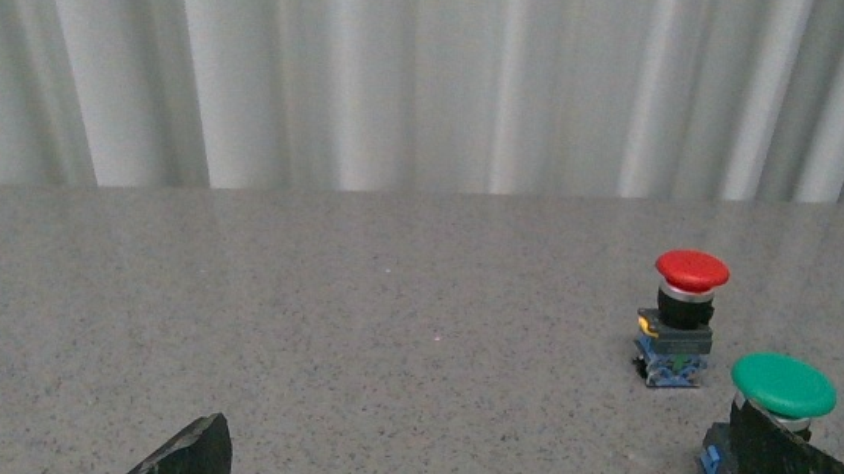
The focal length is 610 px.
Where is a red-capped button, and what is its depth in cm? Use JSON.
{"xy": [691, 269], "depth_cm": 33.1}
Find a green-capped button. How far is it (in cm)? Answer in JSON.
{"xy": [791, 389], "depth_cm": 24.0}
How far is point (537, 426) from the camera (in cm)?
33.3
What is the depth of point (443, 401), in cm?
35.0
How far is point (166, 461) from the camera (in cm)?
8.2
